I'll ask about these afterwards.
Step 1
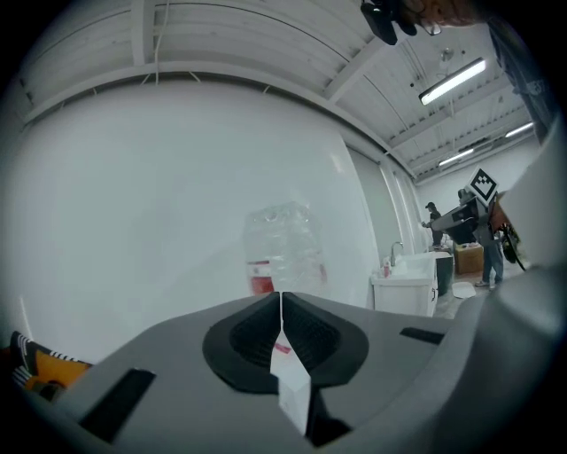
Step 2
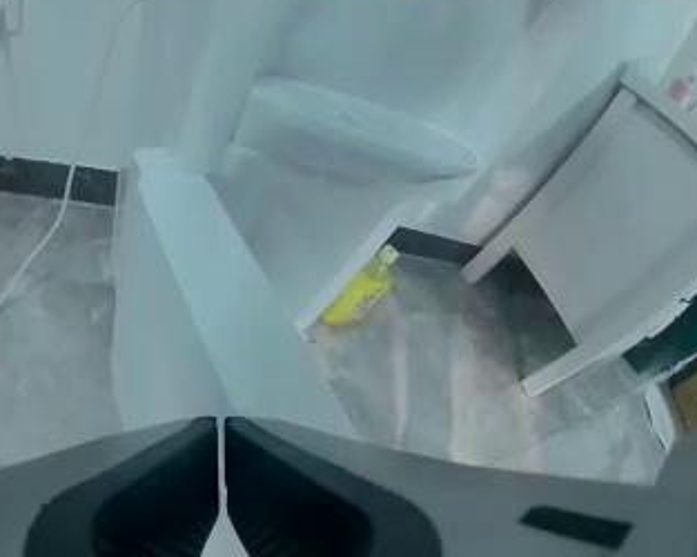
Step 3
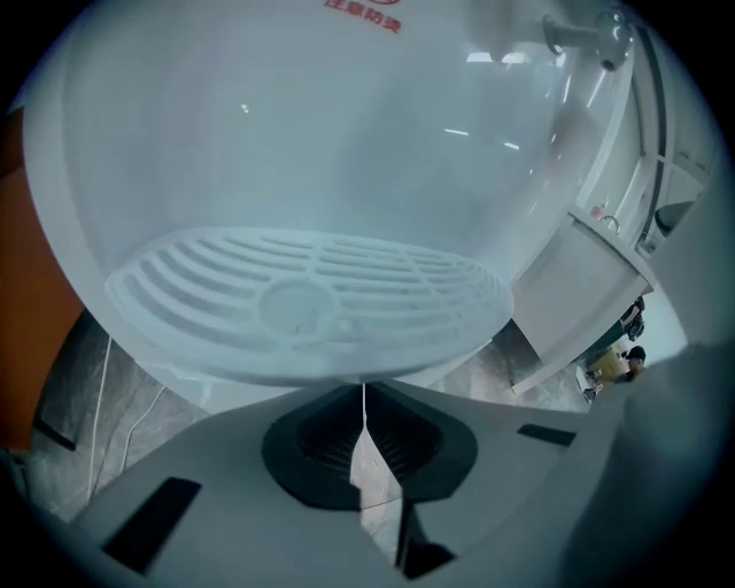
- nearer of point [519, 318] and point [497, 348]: point [519, 318]
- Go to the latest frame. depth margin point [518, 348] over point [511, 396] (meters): 0.28
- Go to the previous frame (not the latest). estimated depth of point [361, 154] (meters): 0.20
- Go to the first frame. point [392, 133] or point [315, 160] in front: point [315, 160]
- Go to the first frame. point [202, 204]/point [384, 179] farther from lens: point [384, 179]
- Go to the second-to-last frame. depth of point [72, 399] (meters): 0.34
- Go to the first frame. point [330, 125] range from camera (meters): 1.25
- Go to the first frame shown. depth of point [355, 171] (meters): 1.20
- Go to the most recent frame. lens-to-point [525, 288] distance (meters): 0.66
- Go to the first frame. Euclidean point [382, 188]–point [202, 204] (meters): 2.24
